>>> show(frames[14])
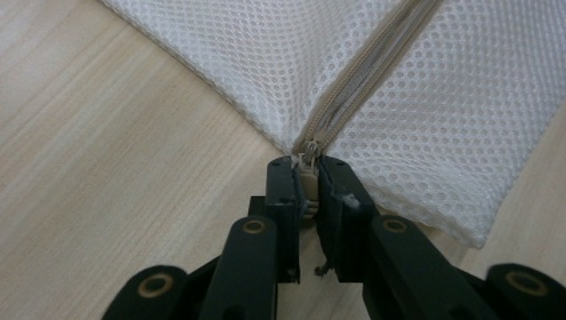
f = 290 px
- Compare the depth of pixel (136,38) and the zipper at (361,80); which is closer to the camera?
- The zipper at (361,80).
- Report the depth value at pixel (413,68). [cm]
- 10.3 centimeters.
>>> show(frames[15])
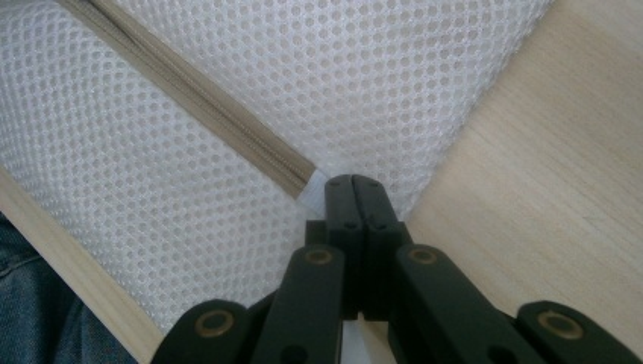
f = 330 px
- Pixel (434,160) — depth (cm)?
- 10.1 centimeters.
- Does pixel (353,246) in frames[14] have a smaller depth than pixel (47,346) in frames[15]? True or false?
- True.
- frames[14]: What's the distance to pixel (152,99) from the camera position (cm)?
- 13.7 centimeters.
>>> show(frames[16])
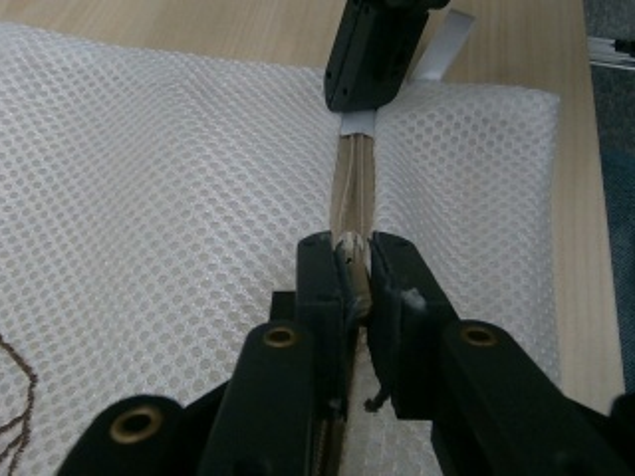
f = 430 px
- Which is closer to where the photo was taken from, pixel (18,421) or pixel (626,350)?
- Pixel (18,421).
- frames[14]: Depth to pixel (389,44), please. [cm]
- 10.0 centimeters.
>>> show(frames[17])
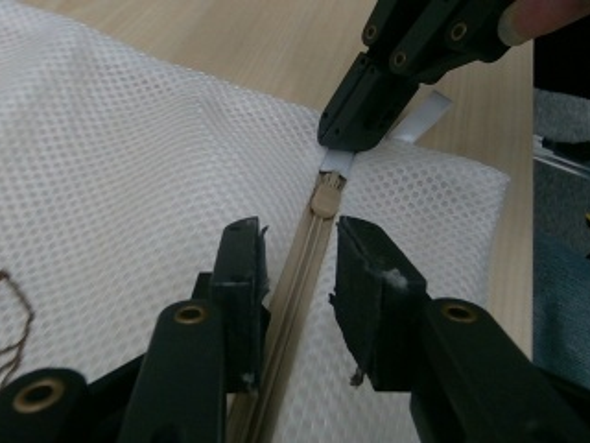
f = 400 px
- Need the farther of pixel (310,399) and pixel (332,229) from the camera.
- Pixel (332,229).
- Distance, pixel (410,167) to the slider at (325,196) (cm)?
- 4.1 centimeters.
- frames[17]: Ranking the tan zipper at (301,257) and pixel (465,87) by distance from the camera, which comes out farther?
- Pixel (465,87).
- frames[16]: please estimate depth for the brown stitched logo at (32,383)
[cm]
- 12.2 centimeters.
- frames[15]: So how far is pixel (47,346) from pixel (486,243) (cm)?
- 22.6 centimeters.
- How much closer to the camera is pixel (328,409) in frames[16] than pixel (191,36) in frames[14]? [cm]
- 6.0 centimeters.
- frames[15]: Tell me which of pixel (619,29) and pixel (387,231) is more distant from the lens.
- Pixel (619,29).
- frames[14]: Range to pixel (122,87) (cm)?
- 13.7 centimeters.
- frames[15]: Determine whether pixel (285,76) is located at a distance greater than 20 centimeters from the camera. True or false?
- False.
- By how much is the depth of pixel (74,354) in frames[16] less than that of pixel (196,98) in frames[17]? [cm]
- 5.4 centimeters.
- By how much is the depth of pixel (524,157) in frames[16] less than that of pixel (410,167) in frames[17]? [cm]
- 2.8 centimeters.
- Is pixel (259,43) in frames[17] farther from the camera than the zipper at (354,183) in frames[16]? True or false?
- True.
